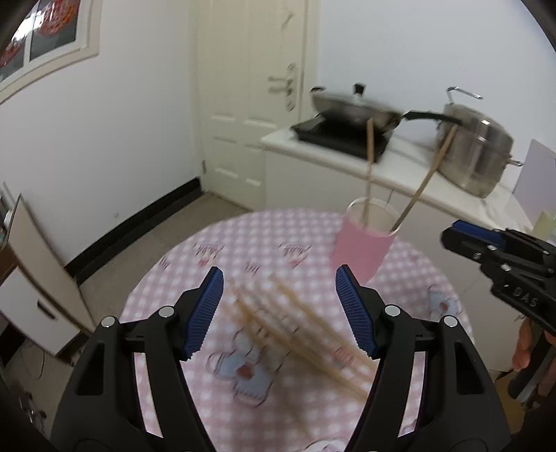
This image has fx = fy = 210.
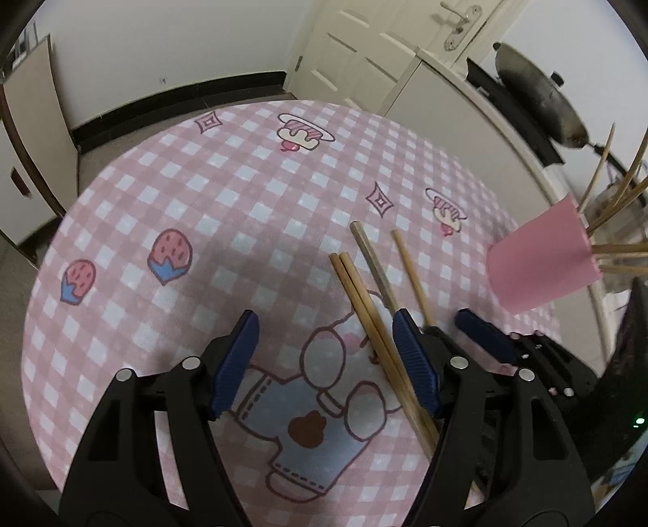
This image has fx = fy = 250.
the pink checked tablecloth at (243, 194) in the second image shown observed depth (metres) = 0.15
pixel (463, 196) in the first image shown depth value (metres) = 0.44
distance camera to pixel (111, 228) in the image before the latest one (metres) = 1.19
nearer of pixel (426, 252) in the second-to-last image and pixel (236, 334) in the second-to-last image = pixel (236, 334) in the second-to-last image
